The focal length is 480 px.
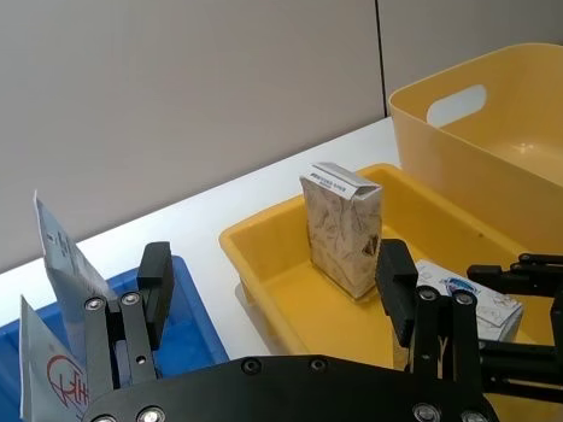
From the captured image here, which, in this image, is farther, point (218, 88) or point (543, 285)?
point (218, 88)

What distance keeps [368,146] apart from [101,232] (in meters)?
0.354

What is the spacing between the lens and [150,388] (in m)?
0.119

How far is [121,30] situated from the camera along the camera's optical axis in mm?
454

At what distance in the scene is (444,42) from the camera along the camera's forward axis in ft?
2.180

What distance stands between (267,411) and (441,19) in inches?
25.47

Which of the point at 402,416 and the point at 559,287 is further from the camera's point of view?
the point at 559,287

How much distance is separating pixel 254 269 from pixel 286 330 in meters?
0.118

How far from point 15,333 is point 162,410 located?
0.328 meters

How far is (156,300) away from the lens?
0.158m

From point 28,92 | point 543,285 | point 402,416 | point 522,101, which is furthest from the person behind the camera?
point 522,101

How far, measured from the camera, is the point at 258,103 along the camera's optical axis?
1.880 feet

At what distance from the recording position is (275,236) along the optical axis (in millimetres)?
432

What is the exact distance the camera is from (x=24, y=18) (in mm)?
410

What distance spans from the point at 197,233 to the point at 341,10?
31.4 cm

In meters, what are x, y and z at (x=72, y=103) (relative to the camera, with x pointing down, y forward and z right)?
(-0.109, 0.465, -0.211)

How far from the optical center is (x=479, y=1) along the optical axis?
2.151ft

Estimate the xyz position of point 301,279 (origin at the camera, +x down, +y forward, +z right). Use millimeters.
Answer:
(63, 443, 19)

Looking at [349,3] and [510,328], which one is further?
[349,3]

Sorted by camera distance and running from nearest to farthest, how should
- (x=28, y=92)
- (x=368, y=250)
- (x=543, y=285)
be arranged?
(x=543, y=285), (x=368, y=250), (x=28, y=92)

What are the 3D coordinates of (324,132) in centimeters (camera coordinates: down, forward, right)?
(-10.8, 64.8, 5.8)

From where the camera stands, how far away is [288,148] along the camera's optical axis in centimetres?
63.2

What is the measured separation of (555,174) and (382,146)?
0.666ft
